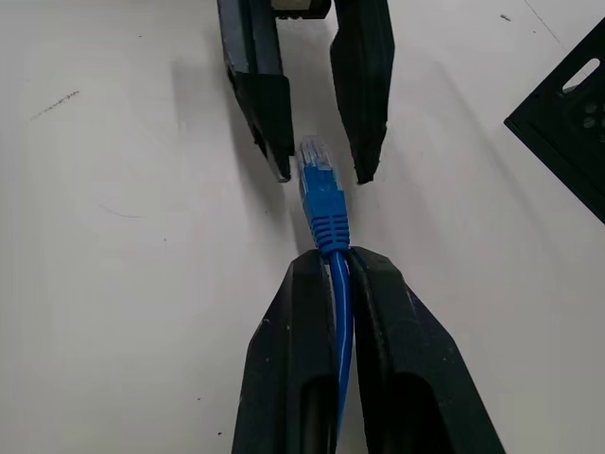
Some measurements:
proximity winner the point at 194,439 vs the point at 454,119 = The point at 194,439.
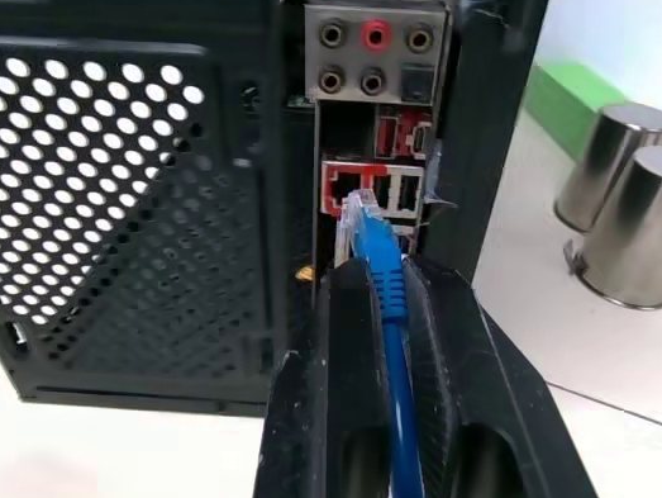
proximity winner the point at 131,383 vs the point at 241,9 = The point at 241,9.
